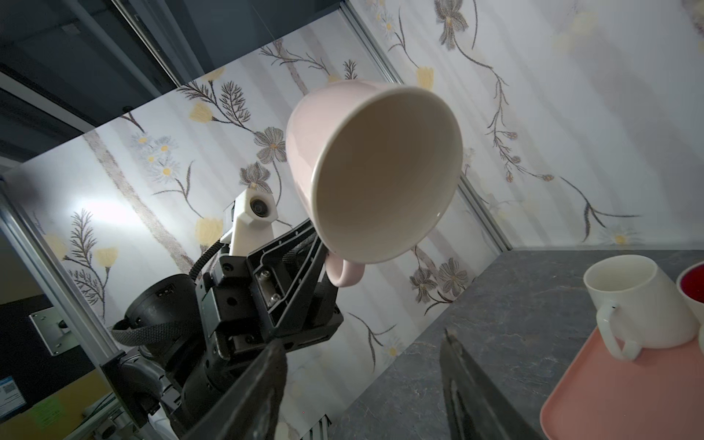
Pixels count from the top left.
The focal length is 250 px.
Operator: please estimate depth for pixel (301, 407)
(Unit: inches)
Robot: 26.1 in
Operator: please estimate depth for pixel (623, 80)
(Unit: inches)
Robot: 16.4 in
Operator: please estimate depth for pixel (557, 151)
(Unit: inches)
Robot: 22.1 in
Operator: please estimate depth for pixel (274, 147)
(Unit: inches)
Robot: 29.1 in
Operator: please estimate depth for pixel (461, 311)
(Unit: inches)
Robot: 26.8 in
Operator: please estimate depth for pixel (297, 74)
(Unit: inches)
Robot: 30.6 in
